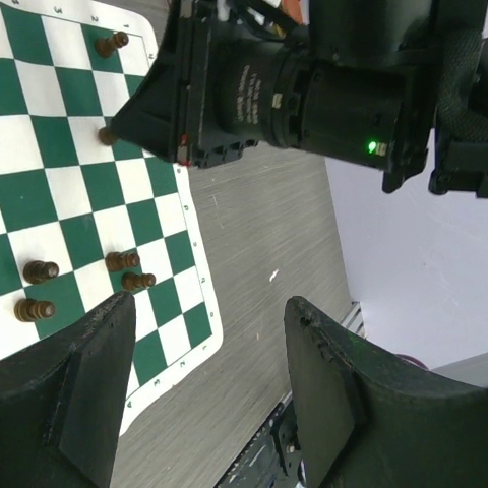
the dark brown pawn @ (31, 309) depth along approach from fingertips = 6.3 centimeters
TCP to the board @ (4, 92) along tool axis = 18.1 centimeters
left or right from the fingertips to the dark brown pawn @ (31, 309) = left
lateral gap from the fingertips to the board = left by 13.6 centimeters
